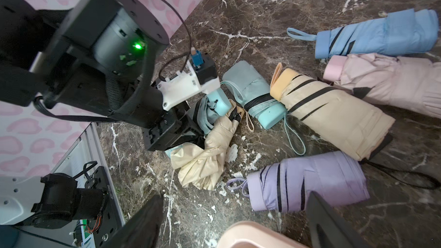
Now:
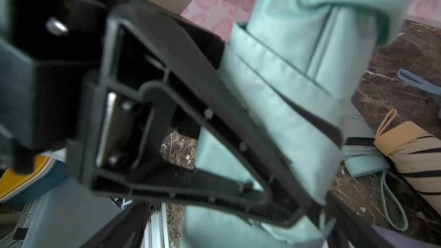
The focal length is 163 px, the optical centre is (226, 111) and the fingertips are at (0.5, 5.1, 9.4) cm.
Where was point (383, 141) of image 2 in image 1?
[274, 91]
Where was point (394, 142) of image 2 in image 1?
[279, 88]
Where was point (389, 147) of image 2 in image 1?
[278, 94]
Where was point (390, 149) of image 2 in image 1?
[279, 95]
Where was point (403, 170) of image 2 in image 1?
[289, 107]
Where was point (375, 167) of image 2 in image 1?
[277, 114]
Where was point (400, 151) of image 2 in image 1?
[283, 94]
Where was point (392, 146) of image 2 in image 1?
[279, 92]
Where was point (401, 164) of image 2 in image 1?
[287, 103]
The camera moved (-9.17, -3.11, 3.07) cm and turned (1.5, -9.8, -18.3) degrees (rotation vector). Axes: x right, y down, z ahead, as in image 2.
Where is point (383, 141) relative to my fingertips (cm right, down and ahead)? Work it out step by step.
In image 1: (274, 91)
Lens distortion: small
Corrected for the turn = (274, 91) rotated by (-1.5, 9.8, 18.3) degrees = (309, 116)
Shift in x = 309 - 383 = -74 px
Pixels from centre = 309 - 226 = 83 px
Depth = (focal length * move right - pixels from centre * move ahead) / shift = (163 * (-9.17) - 83 * 3.07) / (-74) = (-1494.71 - 254.81) / (-74) = -1749.52 / (-74) = 23.6 cm
Right of the camera ~ 22.9 cm
Down from the camera ~ 4.1 cm
From the fingertips = (right, down, depth) - fingertips = (22.9, 4.1, 23.6) - (0.5, 5.1, 9.4) = (22.4, -1.0, 14.2) cm
Between the fingers? no
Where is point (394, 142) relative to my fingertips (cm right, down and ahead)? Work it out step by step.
In image 1: (279, 88)
Lens distortion: small
Corrected for the turn = (279, 88) rotated by (-1.5, 9.8, 18.3) degrees = (316, 114)
Shift in x = 316 - 394 = -78 px
Pixels from centre = 316 - 226 = 90 px
Depth = (focal length * move right - pixels from centre * move ahead) / shift = (163 * (-9.17) - 90 * 3.07) / (-78) = (-1494.71 - 276.3) / (-78) = -1771.01 / (-78) = 22.7 cm
Right of the camera ~ 23.5 cm
Down from the camera ~ 4.0 cm
From the fingertips = (right, down, depth) - fingertips = (23.5, 4.0, 22.7) - (0.5, 5.1, 9.4) = (23.0, -1.1, 13.3) cm
Between the fingers? no
